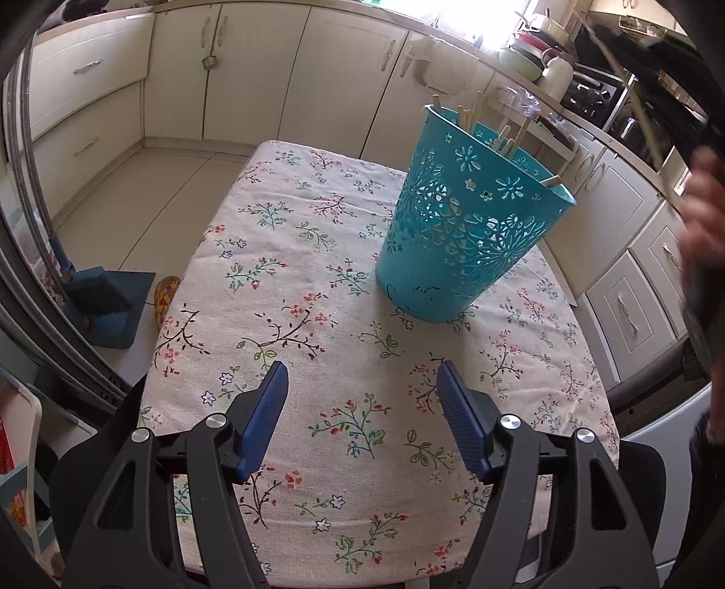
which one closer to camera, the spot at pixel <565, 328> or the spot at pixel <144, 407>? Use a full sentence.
The spot at pixel <565, 328> and the spot at pixel <144, 407> differ in depth, and the closer of them is the spot at pixel <144, 407>.
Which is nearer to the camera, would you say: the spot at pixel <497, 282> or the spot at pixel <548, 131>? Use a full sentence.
Comparing the spot at pixel <497, 282> with the spot at pixel <548, 131>, the nearer to the camera is the spot at pixel <497, 282>.
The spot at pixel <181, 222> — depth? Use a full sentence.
Looking through the camera, the spot at pixel <181, 222> is about 30.5 inches away.
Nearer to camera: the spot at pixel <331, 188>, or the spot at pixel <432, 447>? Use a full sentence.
Of the spot at pixel <331, 188> and the spot at pixel <432, 447>, the camera is closer to the spot at pixel <432, 447>.
